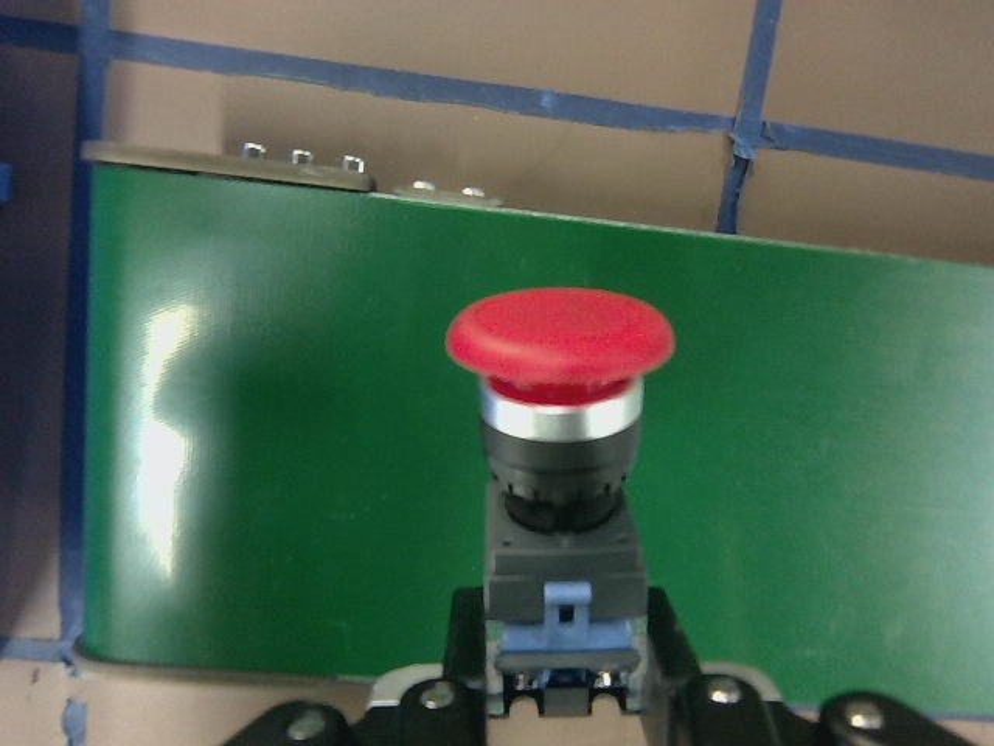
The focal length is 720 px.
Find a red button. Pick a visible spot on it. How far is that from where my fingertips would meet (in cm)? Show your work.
Where the fingertips would meet: at (557, 634), depth ≈ 16.0 cm
Red button: at (550, 345), depth ≈ 12.9 cm
Ahead = object depth - fingertip depth = 12.9 - 16.0 = -3.1 cm
Right of the fingertips ≈ -0.4 cm
Down from the fingertips ≈ -6.3 cm
Distance = √(ahead² + right² + down²) = √((-3.1)² + (-0.4)² + (-6.3)²) = 7.0 cm
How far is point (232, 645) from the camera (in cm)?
22.1
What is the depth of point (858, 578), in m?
0.239
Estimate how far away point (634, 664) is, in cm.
13.3
